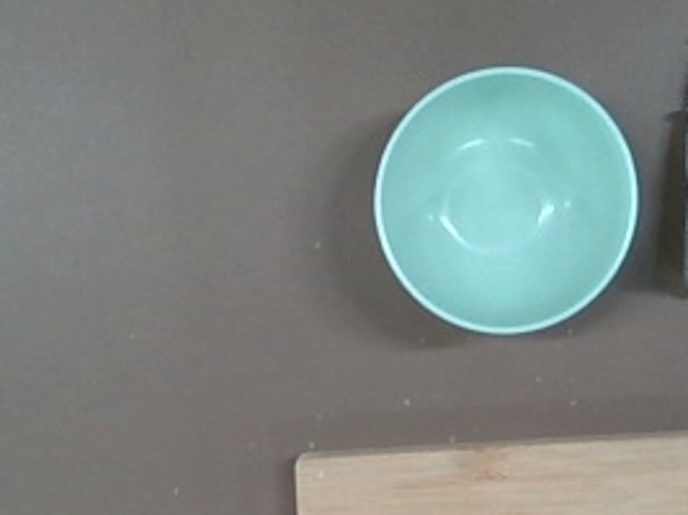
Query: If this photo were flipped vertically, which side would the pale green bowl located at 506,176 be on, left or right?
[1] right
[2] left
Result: 1
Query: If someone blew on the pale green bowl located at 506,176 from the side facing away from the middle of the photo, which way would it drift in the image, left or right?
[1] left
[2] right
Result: 1
